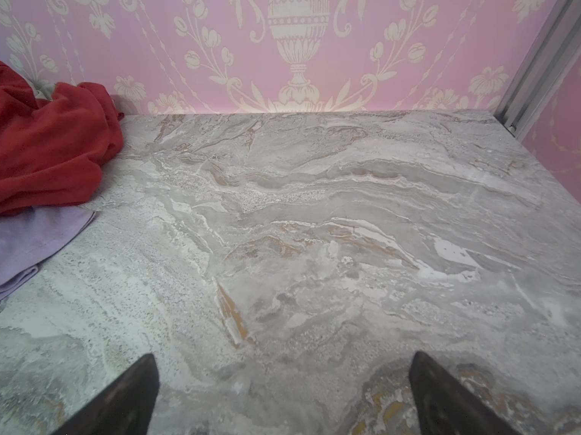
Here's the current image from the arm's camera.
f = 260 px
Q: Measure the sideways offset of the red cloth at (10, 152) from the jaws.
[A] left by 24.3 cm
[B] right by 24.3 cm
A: A
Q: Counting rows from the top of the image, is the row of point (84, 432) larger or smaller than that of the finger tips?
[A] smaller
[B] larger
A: B
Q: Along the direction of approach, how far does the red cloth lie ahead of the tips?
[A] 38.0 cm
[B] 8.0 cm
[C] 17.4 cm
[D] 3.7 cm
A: C
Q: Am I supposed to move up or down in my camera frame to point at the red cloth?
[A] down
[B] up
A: B
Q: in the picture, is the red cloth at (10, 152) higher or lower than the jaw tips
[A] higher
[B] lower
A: A
